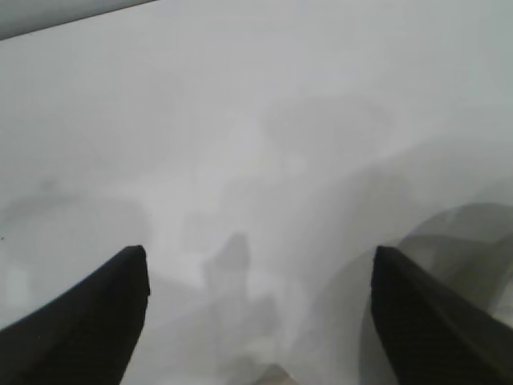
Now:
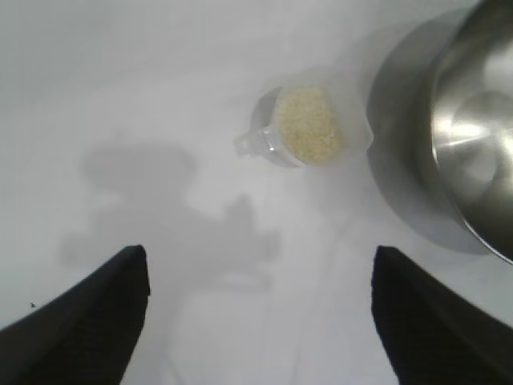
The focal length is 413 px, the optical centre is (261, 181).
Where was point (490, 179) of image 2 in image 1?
out of view
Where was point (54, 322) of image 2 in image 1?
on the gripper
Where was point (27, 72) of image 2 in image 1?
out of view
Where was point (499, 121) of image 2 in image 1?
out of view
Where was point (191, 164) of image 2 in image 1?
out of view
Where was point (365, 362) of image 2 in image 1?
out of view
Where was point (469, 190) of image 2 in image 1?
out of view
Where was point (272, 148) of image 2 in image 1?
out of view
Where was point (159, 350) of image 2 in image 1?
out of view
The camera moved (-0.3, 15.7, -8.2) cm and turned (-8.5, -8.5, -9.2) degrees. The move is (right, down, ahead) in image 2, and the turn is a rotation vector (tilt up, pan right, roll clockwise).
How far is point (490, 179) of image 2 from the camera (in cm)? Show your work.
Same point in image 1: out of view, so can't triangulate
Depth ≈ 35.5 cm
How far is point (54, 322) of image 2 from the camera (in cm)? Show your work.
Same point in image 1: it moves with the camera, so can't triangulate
Depth ≈ 8.0 cm
